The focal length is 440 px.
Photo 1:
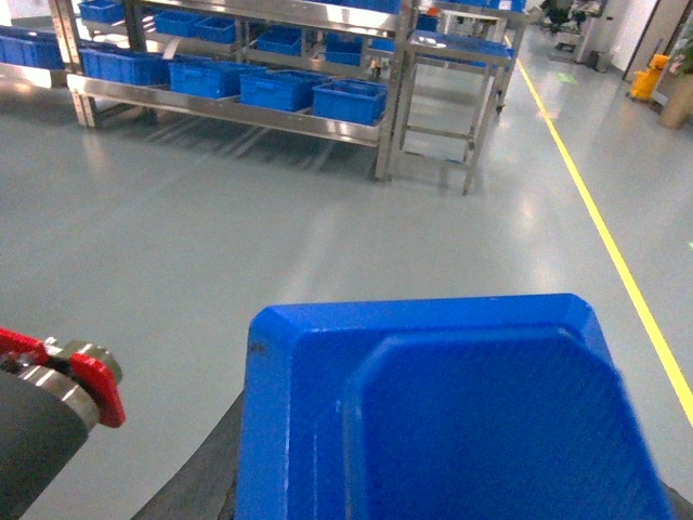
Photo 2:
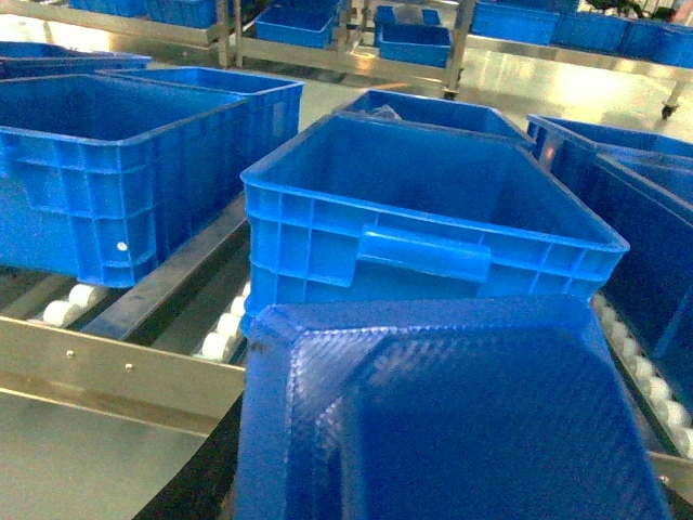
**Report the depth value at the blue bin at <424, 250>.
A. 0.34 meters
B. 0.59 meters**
A.

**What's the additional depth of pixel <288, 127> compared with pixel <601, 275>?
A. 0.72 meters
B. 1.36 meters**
A.

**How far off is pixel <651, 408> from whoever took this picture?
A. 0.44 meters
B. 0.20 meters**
A.

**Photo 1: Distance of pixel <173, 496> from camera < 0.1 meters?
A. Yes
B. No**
A.

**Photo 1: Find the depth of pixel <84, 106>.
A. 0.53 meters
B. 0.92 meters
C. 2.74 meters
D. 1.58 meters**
C.

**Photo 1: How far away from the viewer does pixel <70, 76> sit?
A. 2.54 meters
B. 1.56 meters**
A.

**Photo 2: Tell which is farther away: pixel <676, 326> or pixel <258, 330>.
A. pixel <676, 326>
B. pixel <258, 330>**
A.

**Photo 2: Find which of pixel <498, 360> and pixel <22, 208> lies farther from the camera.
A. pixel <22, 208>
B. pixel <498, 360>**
A.

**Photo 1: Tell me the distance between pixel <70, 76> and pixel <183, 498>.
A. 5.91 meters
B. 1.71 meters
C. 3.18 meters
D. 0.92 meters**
C.

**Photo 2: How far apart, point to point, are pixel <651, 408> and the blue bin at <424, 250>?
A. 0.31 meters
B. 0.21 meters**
A.

